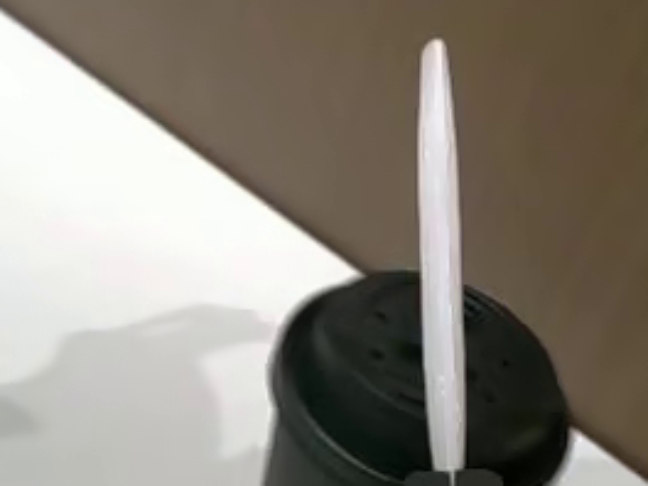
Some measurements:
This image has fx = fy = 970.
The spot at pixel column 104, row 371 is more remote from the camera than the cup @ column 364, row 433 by 12.8 centimetres.
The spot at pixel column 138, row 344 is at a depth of 39.2 centimetres.
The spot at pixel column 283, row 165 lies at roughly 47.4 centimetres from the camera.
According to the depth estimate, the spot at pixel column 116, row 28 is 50.7 centimetres from the camera.
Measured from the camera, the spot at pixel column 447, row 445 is 17.3 centimetres away.
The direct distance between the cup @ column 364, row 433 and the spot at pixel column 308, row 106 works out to 23.4 centimetres.
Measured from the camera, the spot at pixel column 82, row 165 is 47.8 centimetres away.
